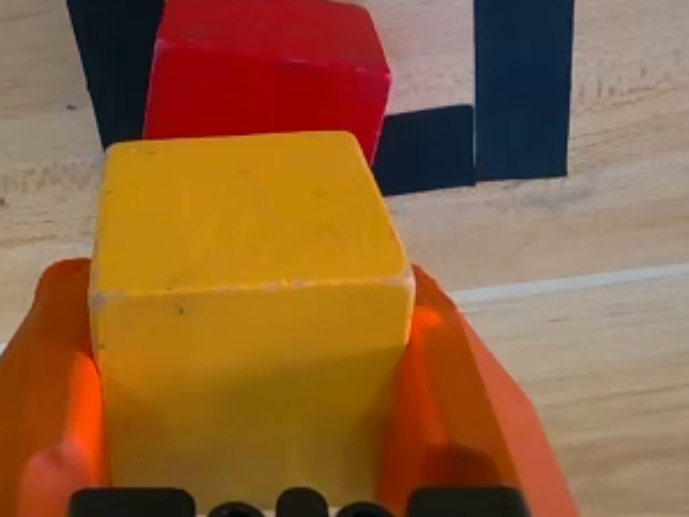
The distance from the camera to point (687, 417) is 0.253 meters.
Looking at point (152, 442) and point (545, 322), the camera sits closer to point (152, 442).
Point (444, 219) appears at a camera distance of 0.214 meters.
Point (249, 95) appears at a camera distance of 0.152 meters.
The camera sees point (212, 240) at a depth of 0.119 meters.
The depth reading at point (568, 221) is 0.217 meters.
